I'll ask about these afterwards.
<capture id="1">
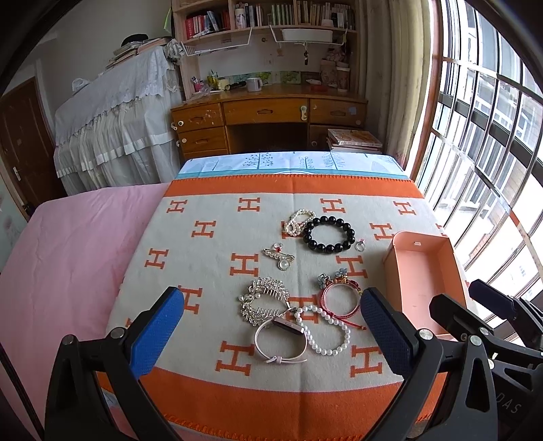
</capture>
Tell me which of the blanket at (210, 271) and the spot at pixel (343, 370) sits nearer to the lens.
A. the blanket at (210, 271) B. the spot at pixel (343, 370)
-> B.
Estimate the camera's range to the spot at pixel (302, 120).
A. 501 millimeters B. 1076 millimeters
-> B.
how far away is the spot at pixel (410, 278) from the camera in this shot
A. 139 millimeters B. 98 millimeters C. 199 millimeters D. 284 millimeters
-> D.
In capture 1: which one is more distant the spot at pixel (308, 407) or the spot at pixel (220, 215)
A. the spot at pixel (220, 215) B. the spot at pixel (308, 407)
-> A.
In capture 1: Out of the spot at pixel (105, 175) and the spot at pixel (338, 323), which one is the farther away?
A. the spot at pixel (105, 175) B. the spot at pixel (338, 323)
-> A.
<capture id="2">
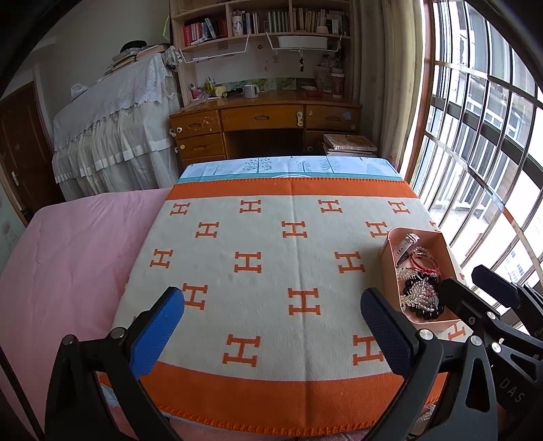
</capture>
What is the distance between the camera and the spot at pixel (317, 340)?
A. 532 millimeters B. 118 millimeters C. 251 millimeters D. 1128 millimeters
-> C.
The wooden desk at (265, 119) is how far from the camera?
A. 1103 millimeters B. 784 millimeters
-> A.
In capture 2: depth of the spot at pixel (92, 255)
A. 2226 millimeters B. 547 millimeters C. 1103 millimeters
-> B.
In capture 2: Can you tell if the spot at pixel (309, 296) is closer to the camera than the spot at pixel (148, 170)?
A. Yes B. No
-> A.
